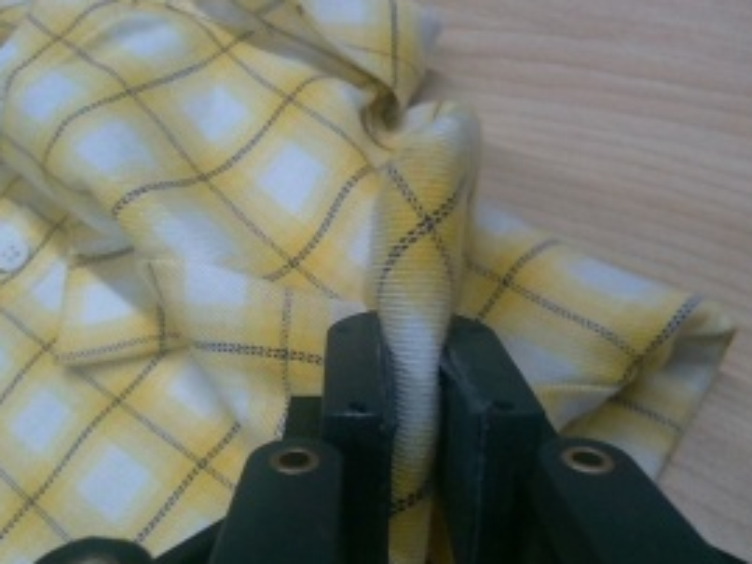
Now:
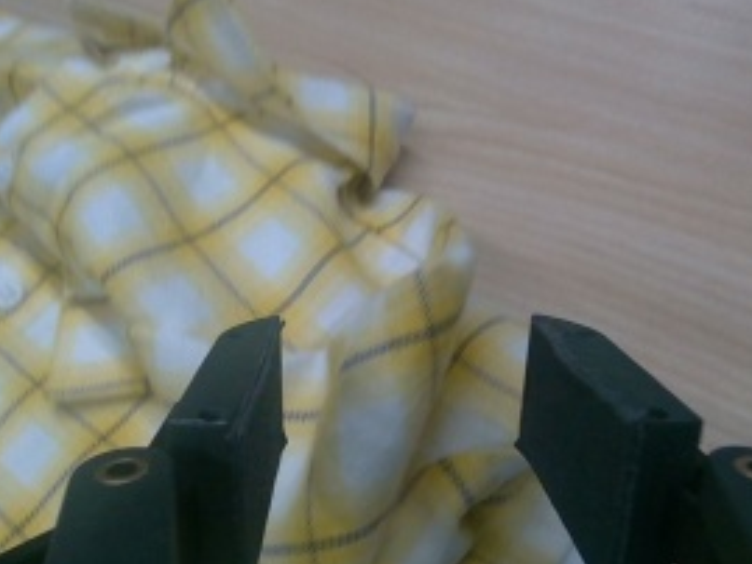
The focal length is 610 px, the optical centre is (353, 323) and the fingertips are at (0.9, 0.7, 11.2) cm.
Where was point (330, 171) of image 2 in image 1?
[351, 87]
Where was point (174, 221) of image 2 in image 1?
[185, 160]
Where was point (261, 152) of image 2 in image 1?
[272, 71]
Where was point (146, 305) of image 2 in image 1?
[165, 238]
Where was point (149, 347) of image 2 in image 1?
[174, 278]
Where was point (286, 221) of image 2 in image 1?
[306, 145]
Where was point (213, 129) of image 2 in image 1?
[218, 55]
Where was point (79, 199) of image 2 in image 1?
[76, 134]
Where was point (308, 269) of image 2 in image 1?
[334, 196]
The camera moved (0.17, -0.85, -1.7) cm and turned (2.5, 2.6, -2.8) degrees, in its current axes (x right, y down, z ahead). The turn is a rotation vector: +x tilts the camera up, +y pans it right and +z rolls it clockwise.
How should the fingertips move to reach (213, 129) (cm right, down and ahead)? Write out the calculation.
Same point in image 1: (218, 55)
Lens distortion: small
Without the rotation = (218, 55) rotated by (-2.5, -2.6, 2.8) degrees = (204, 77)
Shift in y = 77 - 129 = -52 px
Pixels from centre = 77 - 323 = -246 px
Depth = (focal length * move down - pixels from centre * move ahead) / shift = (610 * (-0.85) - (-246) * (-1.7)) / (-52) = (-518.5 - 418.2) / (-52) = -936.7 / (-52) = 18.0 cm
Right of the camera = (x - centre x) * depth / focal length = (213 - 353) * 18.0 / 610 = -4.1 cm
Down from the camera = (y - centre y) * depth / focal length = (129 - 323) * 18.0 / 610 = -5.7 cm
Offset = (right, down, depth) - fingertips = (-4.1, -5.7, 18.0) - (0.9, 0.7, 11.2) = (-5.0, -6.4, 6.8) cm
Is that point where the fingertips would close? no
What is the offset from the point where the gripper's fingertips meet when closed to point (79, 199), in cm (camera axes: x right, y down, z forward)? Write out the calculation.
Same point in image 1: (76, 134)
Lens distortion: small
Without the rotation = (76, 134) rotated by (-2.5, -2.6, 2.8) degrees = (55, 145)
Shift in y = 145 - 199 = -54 px
Pixels from centre = 145 - 323 = -178 px
Depth = (focal length * move down - pixels from centre * move ahead) / shift = (610 * (-0.85) - (-178) * (-1.7)) / (-54) = (-518.5 - 302.6) / (-54) = -821.1 / (-54) = 15.2 cm
Right of the camera = (x - centre x) * depth / focal length = (79 - 353) * 15.2 / 610 = -6.8 cm
Down from the camera = (y - centre y) * depth / focal length = (199 - 323) * 15.2 / 610 = -3.1 cm
Offset = (right, down, depth) - fingertips = (-6.8, -3.1, 15.2) - (0.9, 0.7, 11.2) = (-7.7, -3.8, 4.0) cm
Is that point where the fingertips would close? no
